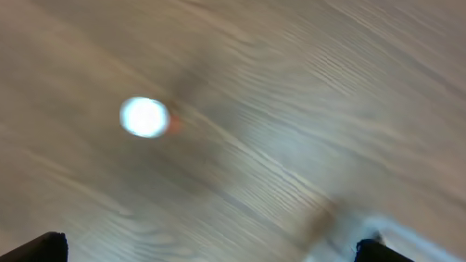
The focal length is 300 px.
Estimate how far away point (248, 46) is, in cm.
39.3
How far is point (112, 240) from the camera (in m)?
0.406
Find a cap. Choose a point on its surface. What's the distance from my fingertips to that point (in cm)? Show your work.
Where the fingertips would meet: at (206, 250), depth ≈ 9.5 cm
Cap: at (144, 117), depth ≈ 26.5 cm
Forward = object depth - fingertip depth = 26.5 - 9.5 = 17.0 cm
Right of the fingertips ≈ -5.7 cm
Down from the fingertips ≈ -5.8 cm
Distance = sqrt(forward^2 + right^2 + down^2) = sqrt(17.0^2 + (-5.7)^2 + (-5.8)^2) = 18.8 cm
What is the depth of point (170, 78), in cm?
39.6
